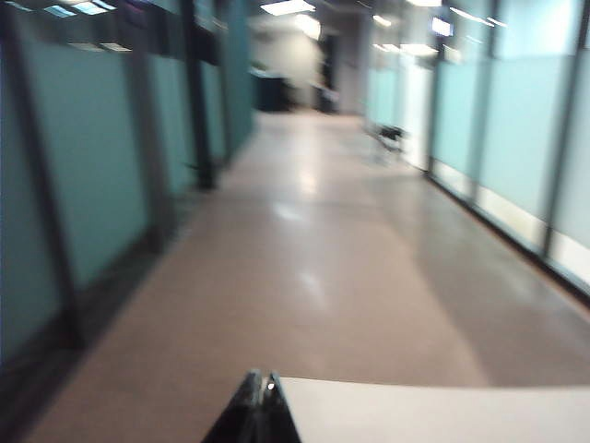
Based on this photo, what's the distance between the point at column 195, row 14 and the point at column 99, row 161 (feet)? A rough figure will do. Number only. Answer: 7
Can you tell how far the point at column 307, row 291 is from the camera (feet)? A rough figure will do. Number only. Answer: 7
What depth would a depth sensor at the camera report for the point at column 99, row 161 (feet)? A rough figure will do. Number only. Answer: 6
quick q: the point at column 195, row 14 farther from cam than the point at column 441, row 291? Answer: Yes.
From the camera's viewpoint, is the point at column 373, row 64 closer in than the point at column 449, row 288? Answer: No.
